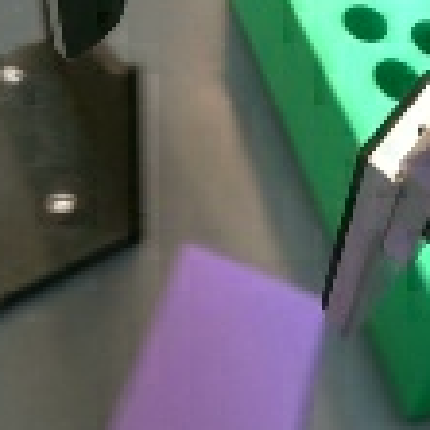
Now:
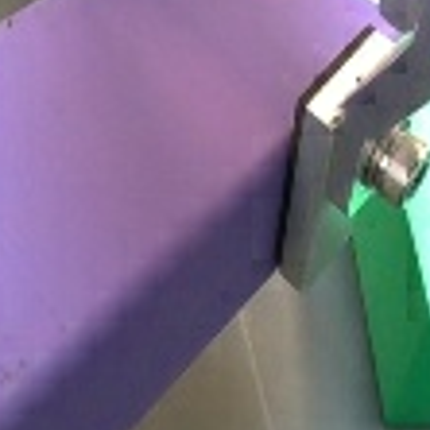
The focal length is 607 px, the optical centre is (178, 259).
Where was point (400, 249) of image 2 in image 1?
[407, 272]
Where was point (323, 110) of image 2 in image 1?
moved
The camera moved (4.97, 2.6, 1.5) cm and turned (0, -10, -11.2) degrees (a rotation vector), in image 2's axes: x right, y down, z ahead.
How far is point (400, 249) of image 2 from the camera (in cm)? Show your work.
In image 1: (407, 272)
Lens distortion: small
Corrected for the turn = (407, 272) rotated by (0, 10, 11.2) degrees = (529, 332)
Disparity in x = 529 - 400 = 129 px
Pixels from centre = 529 - 178 = 351 px
Depth = (focal length · move right - pixels from centre · move ahead) / disparity = (607 · 4.97 - 351 · 1.5) / 129 = (3016.79 - 526.5) / 129 = 2490.29 / 129 = 19.3 cm
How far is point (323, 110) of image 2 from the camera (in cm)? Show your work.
In image 1: it moved, so can't triangulate
Depth by eye ≈ 11.4 cm
